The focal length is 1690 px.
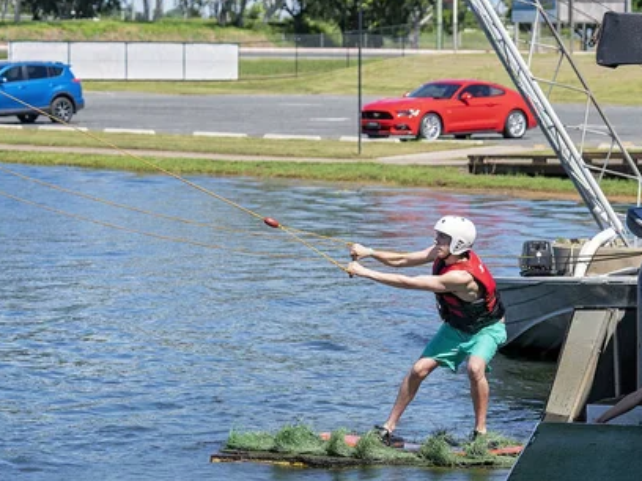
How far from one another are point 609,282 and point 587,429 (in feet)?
16.0

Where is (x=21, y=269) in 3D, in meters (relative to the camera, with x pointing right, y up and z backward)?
(-3.64, -0.35, -20.43)

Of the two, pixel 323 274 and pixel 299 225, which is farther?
pixel 299 225

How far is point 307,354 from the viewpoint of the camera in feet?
50.5

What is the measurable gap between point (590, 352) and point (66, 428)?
387cm

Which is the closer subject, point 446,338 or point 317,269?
point 446,338

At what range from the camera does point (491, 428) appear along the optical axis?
12.7m

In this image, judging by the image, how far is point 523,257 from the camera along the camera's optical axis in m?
15.1

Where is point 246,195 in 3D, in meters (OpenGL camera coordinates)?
(-1.25, 0.75, -28.25)

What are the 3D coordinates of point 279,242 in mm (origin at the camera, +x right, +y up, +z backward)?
(-571, -32, -23076)

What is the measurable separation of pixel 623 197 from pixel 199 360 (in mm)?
14759

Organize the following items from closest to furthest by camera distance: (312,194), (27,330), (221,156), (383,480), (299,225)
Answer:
(383,480), (27,330), (299,225), (312,194), (221,156)

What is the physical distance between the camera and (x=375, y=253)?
11.6 m

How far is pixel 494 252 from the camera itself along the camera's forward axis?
2174cm

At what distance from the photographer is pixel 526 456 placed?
30.5 ft

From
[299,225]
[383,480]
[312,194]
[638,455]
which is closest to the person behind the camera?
[638,455]

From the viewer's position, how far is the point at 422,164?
3321 centimetres

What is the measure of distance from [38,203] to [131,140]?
32.3ft

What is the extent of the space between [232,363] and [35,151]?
21.2 meters

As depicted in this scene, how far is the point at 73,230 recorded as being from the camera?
24267 millimetres

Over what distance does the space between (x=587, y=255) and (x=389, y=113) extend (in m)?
24.8

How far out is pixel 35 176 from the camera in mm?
31377

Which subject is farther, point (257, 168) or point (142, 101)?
point (142, 101)
